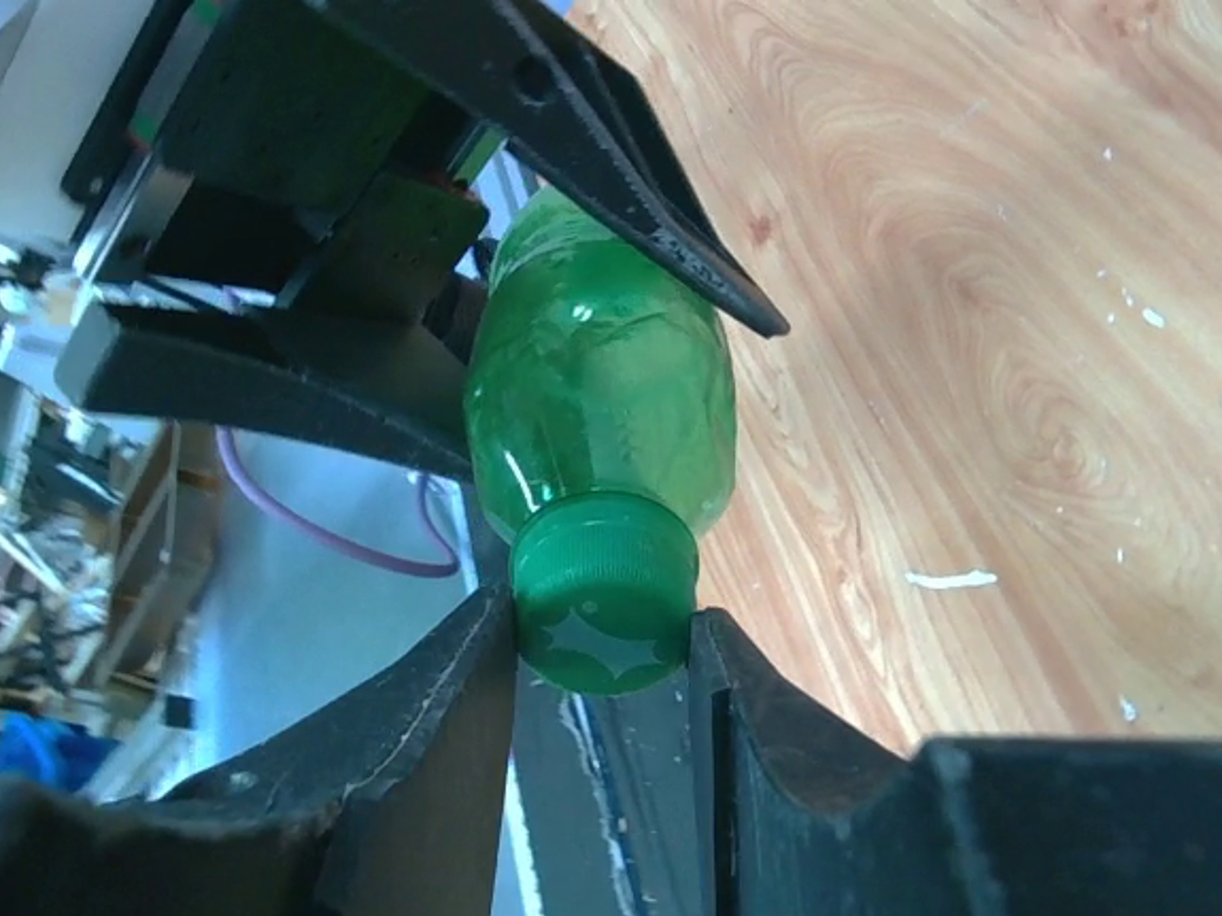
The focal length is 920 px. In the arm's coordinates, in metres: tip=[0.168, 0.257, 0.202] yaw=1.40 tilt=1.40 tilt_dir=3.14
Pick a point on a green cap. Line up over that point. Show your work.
Green cap: at (604, 594)
Where the gripper would land: (602, 615)
Offset right in the picture: about 0.010 m
Offset up in the picture: about -0.001 m
Picture right, in the arm's axes = (cos(yaw), sin(yaw)) = (cos(1.40), sin(1.40)) = (0.170, 0.985)
Picture up, in the arm's axes = (-sin(yaw), cos(yaw)) = (-0.985, 0.170)
Move = offset right * picture right + offset up * picture up = 0.010 * (0.170, 0.985) + (-0.001) * (-0.985, 0.170) = (0.003, 0.010) m
Goal = tip + move = (0.168, 0.257) + (0.003, 0.010) = (0.171, 0.267) m
Length of the move = sqrt(0.003^2 + 0.010^2) = 0.010 m
Lined up already (within 0.02 m)? 0.010 < 0.02, so yes
